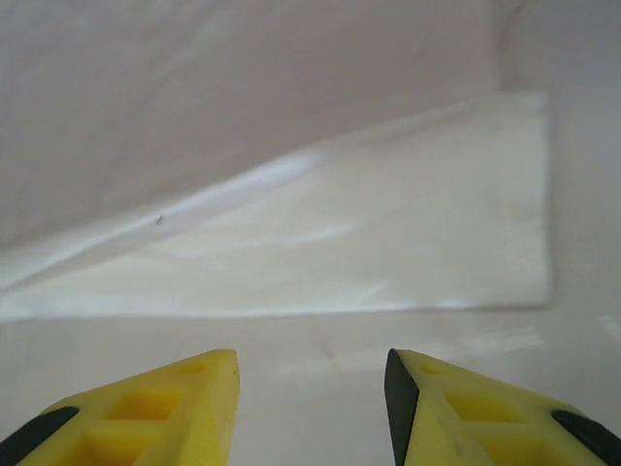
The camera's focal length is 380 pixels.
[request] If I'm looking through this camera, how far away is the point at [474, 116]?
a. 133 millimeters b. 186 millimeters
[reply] b. 186 millimeters
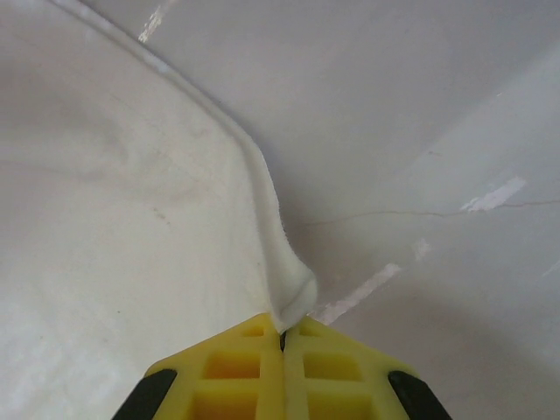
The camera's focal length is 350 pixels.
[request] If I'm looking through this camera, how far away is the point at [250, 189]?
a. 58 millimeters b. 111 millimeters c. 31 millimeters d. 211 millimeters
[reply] b. 111 millimeters
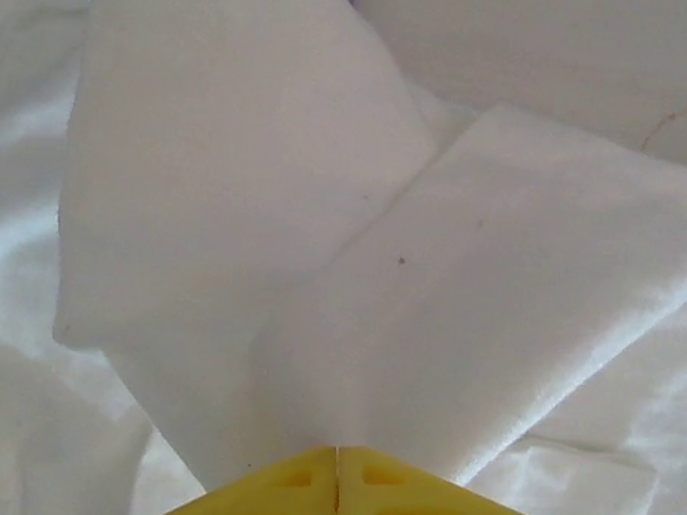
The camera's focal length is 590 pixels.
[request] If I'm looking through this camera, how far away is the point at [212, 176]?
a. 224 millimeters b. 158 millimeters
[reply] b. 158 millimeters
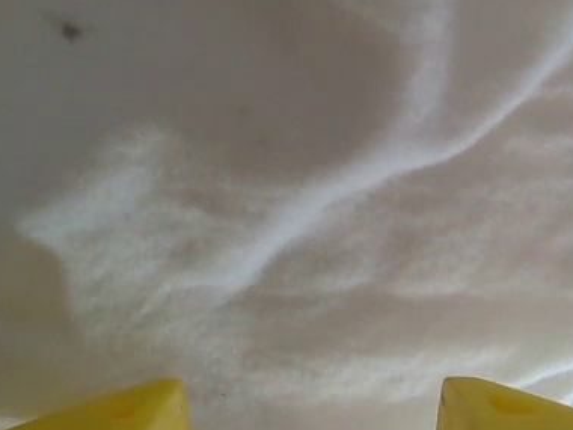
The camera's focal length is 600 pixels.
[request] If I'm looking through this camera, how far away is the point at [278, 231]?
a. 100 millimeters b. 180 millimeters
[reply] a. 100 millimeters
